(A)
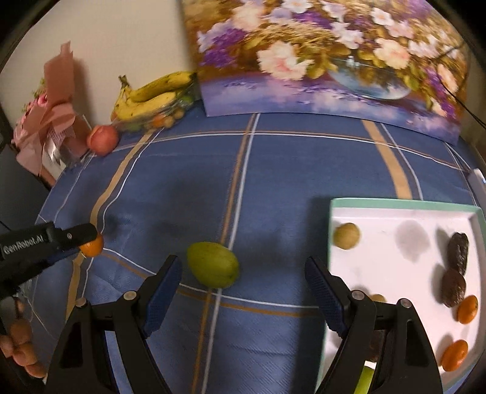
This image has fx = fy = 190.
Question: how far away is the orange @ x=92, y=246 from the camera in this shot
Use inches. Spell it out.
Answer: six inches

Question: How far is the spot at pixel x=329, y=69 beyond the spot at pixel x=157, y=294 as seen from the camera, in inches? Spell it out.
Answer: five inches

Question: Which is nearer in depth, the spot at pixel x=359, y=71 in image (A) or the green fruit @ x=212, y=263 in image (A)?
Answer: the green fruit @ x=212, y=263 in image (A)

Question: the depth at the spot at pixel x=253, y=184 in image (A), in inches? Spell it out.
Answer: eight inches

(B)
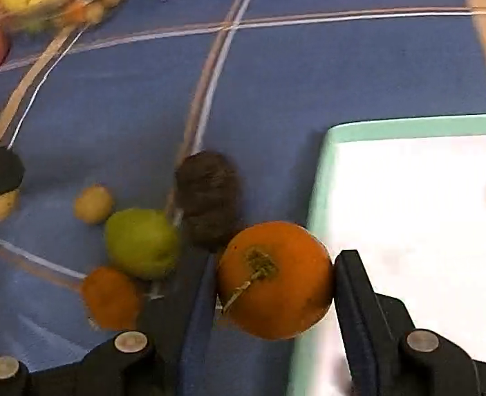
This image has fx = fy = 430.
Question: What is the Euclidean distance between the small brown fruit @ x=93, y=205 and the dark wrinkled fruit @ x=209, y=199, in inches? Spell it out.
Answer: three inches

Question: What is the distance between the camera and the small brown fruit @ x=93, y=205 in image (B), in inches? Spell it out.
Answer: ten inches

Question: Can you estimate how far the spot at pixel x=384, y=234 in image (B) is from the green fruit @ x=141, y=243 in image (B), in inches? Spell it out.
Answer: five inches

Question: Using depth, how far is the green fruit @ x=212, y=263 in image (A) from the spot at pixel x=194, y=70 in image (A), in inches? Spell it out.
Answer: sixteen inches

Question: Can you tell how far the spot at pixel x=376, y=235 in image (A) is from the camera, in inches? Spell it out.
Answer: six inches

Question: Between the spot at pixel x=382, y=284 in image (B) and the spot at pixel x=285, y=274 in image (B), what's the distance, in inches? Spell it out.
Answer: four inches

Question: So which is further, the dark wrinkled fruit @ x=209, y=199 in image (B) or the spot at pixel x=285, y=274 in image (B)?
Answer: the dark wrinkled fruit @ x=209, y=199 in image (B)

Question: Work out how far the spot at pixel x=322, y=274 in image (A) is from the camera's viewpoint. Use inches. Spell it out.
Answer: three inches

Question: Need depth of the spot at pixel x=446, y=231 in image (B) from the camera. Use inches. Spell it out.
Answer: eight inches

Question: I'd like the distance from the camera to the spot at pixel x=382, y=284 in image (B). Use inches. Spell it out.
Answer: eight inches

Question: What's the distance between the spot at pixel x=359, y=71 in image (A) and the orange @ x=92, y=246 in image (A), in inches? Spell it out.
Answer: seventeen inches

